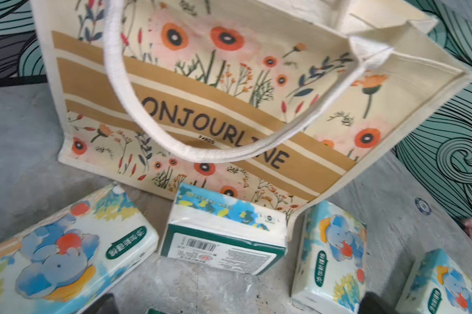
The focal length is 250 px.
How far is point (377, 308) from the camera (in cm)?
8.3
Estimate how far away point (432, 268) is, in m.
0.404
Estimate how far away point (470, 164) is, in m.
0.596
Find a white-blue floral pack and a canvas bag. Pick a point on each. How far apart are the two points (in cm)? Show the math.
White-blue floral pack: pixel (49, 270), depth ≈ 23.2 cm
Canvas bag: pixel (234, 68), depth ≈ 24.9 cm
Gap in the image plane ≈ 25.1 cm
Depth gap = 24.9 - 23.2 = 1.7 cm
Distance = √(gap in the image plane² + depth gap²) = √(25.1² + 1.7²) = 25.2 cm
